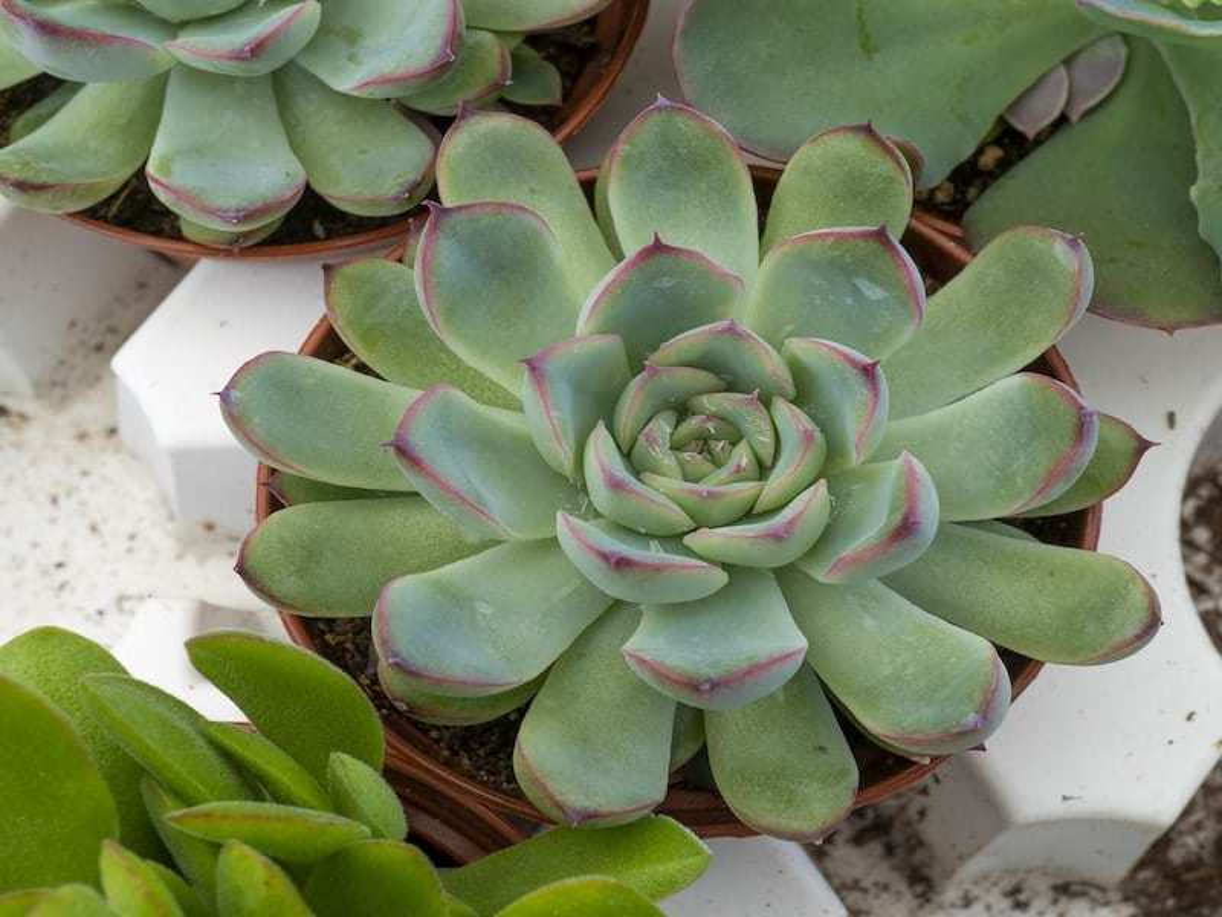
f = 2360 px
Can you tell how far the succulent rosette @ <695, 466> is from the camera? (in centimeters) 27.2 cm.
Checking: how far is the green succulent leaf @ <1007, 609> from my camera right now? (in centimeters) 28.0 cm.
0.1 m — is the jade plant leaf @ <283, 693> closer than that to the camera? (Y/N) N.
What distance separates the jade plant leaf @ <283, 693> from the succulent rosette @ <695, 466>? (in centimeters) 5.3 cm.
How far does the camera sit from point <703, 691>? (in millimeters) 254 mm.
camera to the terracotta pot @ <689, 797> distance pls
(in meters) 0.298 m.
